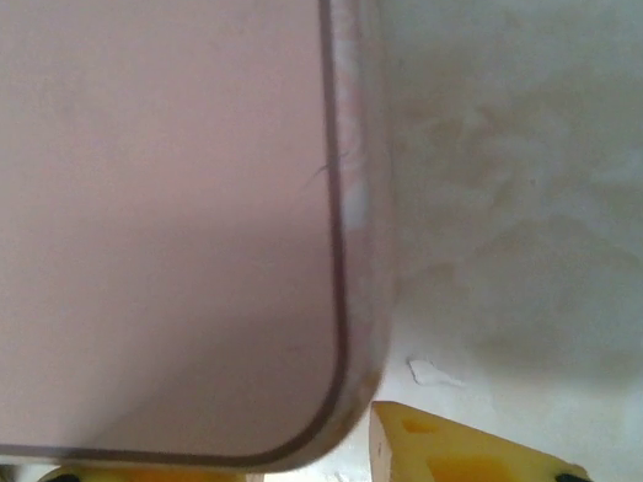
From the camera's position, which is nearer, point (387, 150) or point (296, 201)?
point (296, 201)

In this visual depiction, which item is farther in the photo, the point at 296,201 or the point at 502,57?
the point at 502,57

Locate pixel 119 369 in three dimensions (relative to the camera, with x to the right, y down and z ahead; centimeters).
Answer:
(-2.5, 1.6, 6.1)

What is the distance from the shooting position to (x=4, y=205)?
2.46 inches

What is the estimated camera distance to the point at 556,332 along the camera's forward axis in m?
0.129

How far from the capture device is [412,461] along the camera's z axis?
6.8 cm

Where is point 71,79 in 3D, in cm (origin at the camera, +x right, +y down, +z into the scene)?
(-3.1, -2.0, 6.0)

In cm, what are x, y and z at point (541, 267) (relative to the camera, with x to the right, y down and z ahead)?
(5.9, 0.7, 13.0)

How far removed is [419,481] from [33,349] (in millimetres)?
54

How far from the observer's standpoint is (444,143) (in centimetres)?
13.4

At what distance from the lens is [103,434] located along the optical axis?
0.061m

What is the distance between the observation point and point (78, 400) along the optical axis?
6.2 centimetres

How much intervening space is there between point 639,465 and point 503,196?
78 mm

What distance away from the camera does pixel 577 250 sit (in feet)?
0.420

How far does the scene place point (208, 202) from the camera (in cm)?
5.7

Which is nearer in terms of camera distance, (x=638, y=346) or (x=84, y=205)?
(x=84, y=205)

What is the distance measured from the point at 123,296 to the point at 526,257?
107mm

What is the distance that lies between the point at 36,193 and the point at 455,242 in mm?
104

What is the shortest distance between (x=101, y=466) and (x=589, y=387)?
0.391 feet

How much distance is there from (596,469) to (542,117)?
94 millimetres

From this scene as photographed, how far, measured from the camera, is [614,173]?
4.95 inches
